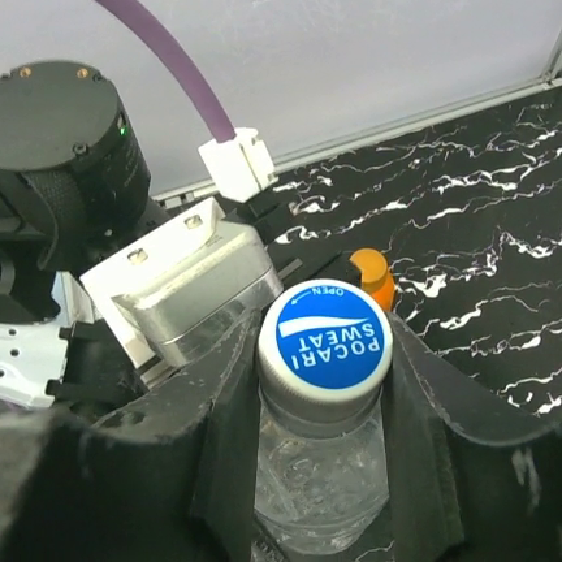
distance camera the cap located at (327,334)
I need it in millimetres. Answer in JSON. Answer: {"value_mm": 112}
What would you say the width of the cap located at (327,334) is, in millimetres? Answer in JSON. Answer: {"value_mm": 29}
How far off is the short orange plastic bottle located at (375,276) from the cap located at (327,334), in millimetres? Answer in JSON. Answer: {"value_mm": 389}
